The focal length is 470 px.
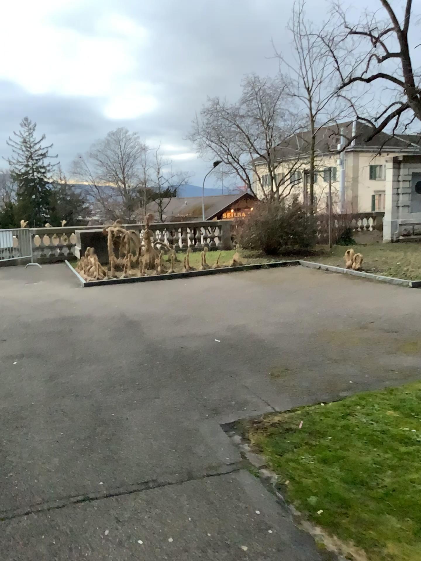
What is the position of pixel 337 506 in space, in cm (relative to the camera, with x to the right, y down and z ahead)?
(62, 113, 227)

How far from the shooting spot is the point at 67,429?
313cm

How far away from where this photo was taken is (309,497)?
2.36 m

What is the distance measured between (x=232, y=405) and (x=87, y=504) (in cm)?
138

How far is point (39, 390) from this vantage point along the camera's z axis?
12.5ft

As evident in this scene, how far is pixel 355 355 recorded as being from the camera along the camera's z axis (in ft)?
14.5

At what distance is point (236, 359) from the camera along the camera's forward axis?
4453 millimetres

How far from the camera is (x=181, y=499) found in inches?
94.1

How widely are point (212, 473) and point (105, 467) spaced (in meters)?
0.62

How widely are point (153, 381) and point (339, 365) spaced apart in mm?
1658

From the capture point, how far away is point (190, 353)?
4.68 meters

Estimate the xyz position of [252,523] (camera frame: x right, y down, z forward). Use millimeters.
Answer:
(201, 1180, 2207)

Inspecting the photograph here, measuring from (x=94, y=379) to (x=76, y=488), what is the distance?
1.57 m

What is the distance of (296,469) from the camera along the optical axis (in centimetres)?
261

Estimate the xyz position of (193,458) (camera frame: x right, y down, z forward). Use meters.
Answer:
(-0.10, 1.09, 2.77)

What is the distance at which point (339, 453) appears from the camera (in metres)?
2.73

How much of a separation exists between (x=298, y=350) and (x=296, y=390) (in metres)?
0.96
